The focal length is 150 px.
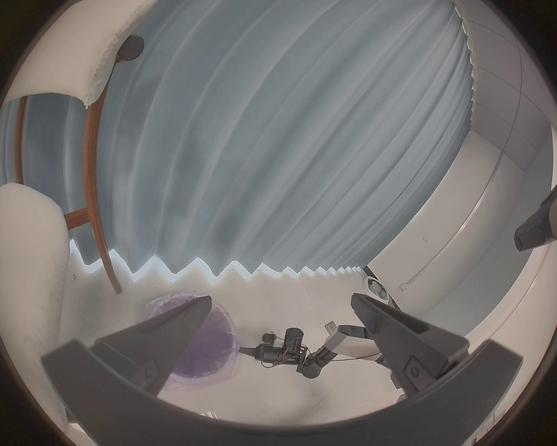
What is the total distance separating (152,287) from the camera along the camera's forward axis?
48.0 cm

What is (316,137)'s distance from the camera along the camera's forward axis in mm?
398

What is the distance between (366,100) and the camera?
425 mm

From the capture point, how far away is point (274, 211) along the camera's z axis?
0.691 metres

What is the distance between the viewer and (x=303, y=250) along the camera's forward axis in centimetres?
92.8

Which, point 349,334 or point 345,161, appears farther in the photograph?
point 345,161

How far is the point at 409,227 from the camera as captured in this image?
168.6 cm

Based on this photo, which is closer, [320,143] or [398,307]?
[320,143]

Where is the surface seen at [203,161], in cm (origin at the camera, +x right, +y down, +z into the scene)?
(-19.7, -16.3, 35.0)

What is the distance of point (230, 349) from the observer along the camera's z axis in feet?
1.055

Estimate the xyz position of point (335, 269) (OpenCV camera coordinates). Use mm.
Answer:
(592, 478, 1478)

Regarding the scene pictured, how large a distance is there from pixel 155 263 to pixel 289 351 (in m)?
0.638

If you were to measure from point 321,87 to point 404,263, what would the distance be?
91.16 inches

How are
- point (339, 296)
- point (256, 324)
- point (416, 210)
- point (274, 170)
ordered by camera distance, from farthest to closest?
point (416, 210), point (339, 296), point (256, 324), point (274, 170)

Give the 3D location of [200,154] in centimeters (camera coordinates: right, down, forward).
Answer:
(-20.6, -18.1, 34.5)

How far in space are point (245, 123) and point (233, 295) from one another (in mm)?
755

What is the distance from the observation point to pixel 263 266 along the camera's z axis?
97.3cm

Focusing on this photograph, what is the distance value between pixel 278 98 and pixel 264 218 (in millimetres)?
473

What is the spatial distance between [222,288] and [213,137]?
68.7 centimetres

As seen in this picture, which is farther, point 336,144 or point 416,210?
point 416,210

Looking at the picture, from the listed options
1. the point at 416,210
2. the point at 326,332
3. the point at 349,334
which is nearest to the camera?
the point at 349,334

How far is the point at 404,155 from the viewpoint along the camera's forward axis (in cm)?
67.1

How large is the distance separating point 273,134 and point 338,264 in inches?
52.38
